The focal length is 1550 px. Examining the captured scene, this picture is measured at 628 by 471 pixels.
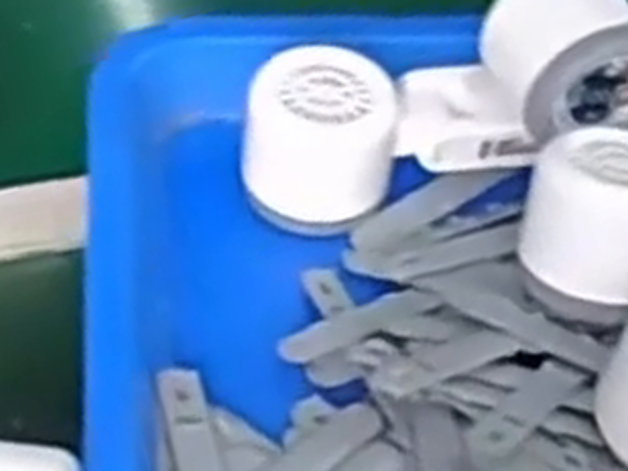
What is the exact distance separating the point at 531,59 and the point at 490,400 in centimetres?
13.6

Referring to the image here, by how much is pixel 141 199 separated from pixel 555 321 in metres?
0.164

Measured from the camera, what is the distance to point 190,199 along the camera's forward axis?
0.609m

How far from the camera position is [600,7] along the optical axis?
1.927 feet

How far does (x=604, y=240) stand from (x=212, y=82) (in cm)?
18.3

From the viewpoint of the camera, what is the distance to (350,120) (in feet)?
1.920

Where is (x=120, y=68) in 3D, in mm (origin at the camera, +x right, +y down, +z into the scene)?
(-76, -66, 610)

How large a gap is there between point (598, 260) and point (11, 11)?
2.449 ft

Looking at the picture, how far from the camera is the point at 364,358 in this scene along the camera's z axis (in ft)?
1.742

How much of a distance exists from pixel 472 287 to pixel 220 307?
9.4cm

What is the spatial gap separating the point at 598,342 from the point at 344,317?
0.092 m

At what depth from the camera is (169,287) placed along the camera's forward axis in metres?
0.570

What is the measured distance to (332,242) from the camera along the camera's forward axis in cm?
60.5

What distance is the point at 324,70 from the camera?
0.594m

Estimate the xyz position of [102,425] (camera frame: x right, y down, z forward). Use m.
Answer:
(-0.067, 0.060, 0.492)

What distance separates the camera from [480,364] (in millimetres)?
546

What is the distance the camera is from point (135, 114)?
0.611 metres

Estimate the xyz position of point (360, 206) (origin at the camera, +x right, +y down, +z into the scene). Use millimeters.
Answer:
(19, -12, 613)
